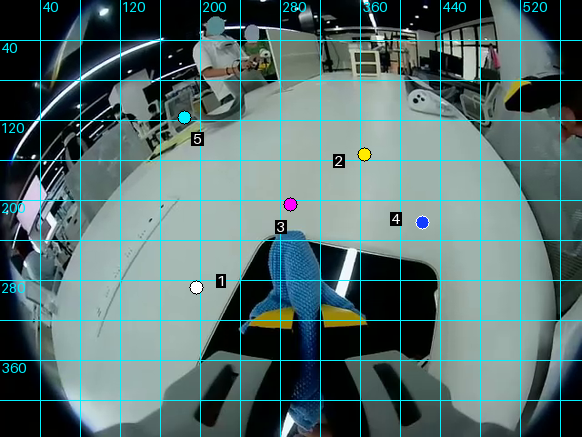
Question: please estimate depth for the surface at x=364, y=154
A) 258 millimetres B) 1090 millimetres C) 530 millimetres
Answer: A) 258 millimetres

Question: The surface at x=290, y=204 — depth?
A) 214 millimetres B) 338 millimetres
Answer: A) 214 millimetres

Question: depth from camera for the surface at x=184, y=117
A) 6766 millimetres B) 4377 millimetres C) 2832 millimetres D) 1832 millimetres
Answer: D) 1832 millimetres

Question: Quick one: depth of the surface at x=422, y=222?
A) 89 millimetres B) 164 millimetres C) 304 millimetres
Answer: B) 164 millimetres

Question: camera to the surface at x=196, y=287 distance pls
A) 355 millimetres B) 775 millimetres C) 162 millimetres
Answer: C) 162 millimetres

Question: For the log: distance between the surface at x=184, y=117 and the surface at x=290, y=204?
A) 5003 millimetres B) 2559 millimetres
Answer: B) 2559 millimetres

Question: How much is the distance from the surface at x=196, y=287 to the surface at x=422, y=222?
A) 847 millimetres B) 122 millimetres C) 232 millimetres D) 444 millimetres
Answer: C) 232 millimetres

